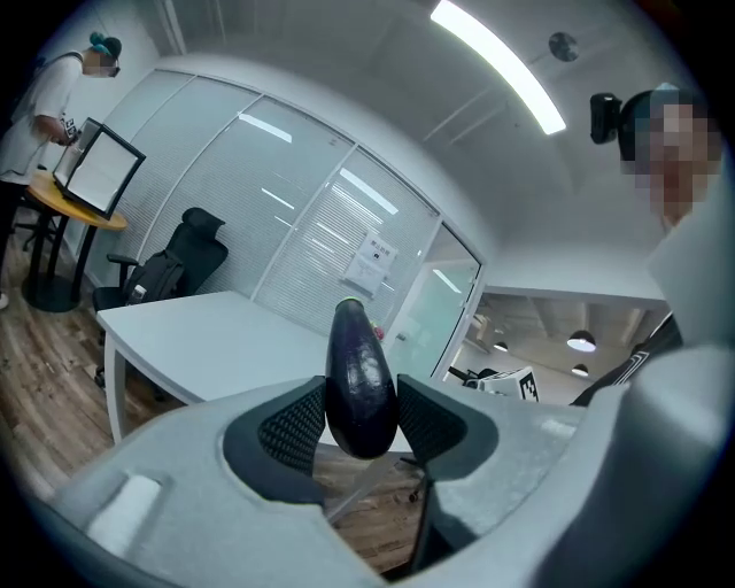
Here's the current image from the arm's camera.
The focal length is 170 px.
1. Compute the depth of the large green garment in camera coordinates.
I can't answer that: there isn't a large green garment in the photo.
